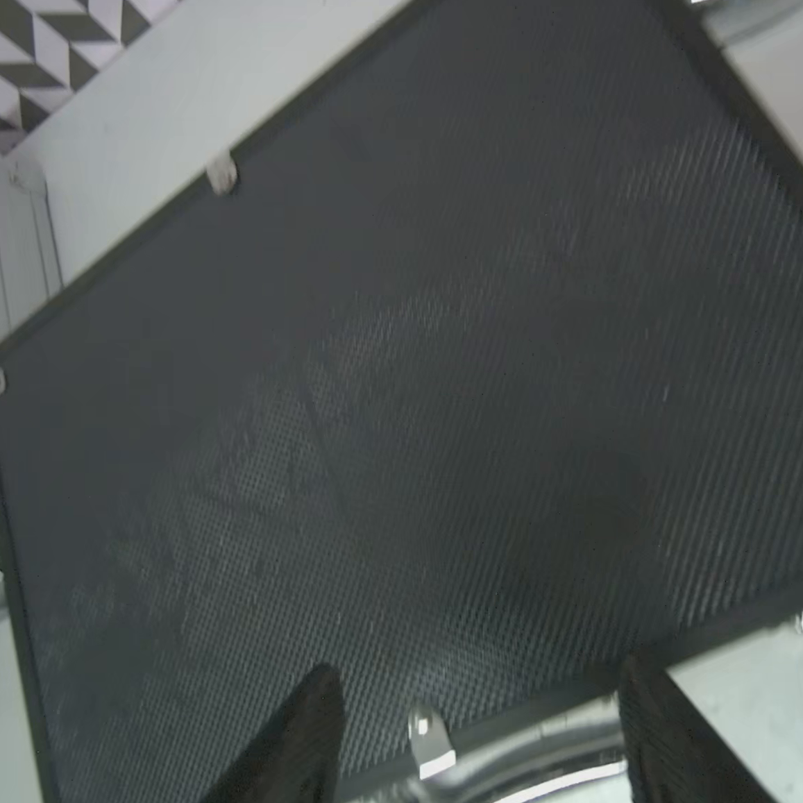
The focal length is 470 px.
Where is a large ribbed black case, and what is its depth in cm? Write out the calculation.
Position in the image: (466, 413)
Edge pixels: (304, 95), (557, 710)
Span in the image = sqrt((557 - 304)^2 + (710 - 95)^2) = 665 px
Real span: about 20.1 cm
Depth = focal length * real span / span in the image = 470 * 20.1 / 665 = 14.2 cm
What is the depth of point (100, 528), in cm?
17.1
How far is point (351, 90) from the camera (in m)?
0.165
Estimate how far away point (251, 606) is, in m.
0.148
